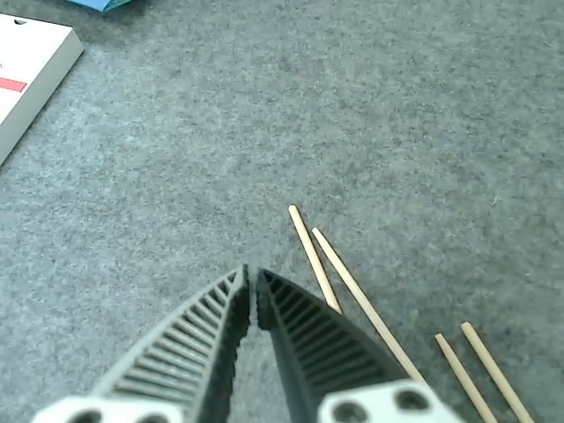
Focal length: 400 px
> Can you tell how far the surface at column 514, row 373 is from the camera?
The depth is 8.7 inches.
> What's the length of the vector from the surface at column 352, row 256 to the surface at column 172, row 84?
I get 8.1 inches.
> Estimate how far the surface at column 514, row 373 lies from the surface at column 61, row 201 in the physical scene.
They're about 12.3 inches apart.
